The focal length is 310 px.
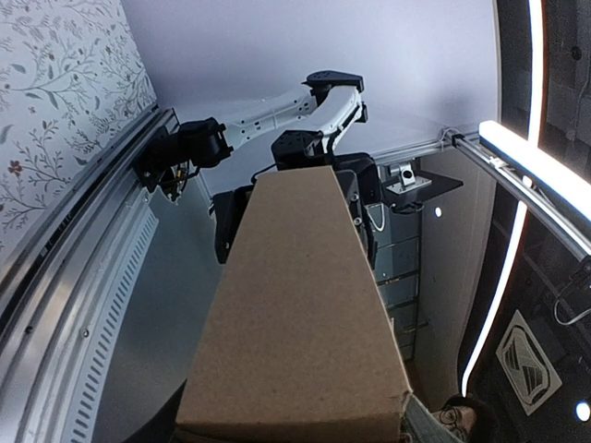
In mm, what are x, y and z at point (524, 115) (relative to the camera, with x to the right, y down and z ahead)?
(1915, -833, 2022)

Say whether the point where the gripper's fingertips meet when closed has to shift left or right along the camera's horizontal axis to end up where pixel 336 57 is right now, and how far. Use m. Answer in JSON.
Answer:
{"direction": "right", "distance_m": 0.106}

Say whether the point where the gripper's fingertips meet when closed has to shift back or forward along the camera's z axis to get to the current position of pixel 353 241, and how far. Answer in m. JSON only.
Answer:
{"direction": "forward", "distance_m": 0.024}

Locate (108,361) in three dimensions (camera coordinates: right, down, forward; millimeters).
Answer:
(-215, 169, 299)

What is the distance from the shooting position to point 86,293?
302 millimetres

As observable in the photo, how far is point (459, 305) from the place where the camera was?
3.66 m

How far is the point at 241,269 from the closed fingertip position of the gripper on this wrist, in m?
0.04

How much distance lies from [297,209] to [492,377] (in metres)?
3.86

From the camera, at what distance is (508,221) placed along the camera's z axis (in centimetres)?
255.8

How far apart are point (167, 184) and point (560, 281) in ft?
9.03

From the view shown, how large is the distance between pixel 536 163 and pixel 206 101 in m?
0.76

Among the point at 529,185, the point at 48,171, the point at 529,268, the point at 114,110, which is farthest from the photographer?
the point at 529,268

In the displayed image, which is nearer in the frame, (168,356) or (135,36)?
(168,356)

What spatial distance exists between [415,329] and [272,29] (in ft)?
19.36

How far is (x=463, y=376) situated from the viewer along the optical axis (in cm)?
334.7

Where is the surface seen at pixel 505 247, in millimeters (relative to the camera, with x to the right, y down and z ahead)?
(2160, 315, 2693)

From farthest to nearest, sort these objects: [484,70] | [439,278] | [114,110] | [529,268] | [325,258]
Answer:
[439,278], [529,268], [484,70], [114,110], [325,258]

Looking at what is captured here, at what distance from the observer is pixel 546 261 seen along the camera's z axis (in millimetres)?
2005

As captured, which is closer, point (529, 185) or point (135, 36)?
point (529, 185)

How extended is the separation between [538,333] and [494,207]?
1.32 m

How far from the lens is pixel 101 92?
42.0cm

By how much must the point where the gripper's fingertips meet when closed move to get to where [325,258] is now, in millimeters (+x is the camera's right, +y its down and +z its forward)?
(11, -38, 16)

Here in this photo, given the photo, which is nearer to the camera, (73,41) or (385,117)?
(73,41)

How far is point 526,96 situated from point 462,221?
1695mm

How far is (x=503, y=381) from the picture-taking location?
2518mm

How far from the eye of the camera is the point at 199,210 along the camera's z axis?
0.77 metres

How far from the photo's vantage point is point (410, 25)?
0.66m
